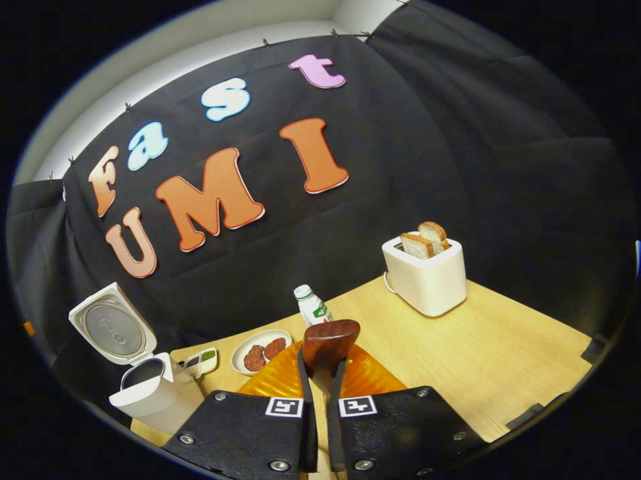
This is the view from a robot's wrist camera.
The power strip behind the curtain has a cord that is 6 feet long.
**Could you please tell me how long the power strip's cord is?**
6 feet

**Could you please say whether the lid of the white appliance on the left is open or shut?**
The lid of the white appliance is open.

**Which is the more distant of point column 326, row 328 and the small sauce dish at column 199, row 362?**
The small sauce dish at column 199, row 362.

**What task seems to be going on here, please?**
Preparing a meal, perhaps breakfast

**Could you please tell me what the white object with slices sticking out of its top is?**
A toaster

